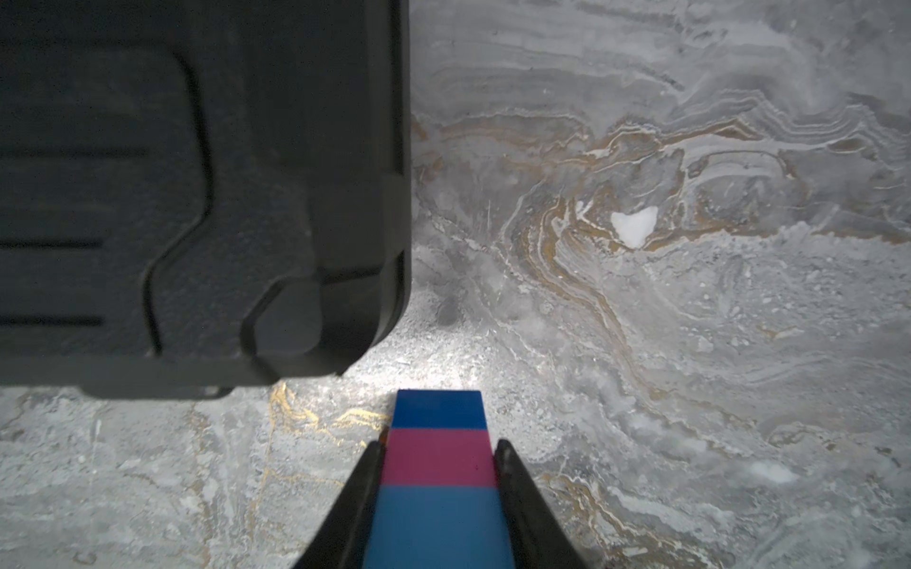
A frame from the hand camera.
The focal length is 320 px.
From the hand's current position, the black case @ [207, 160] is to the left.
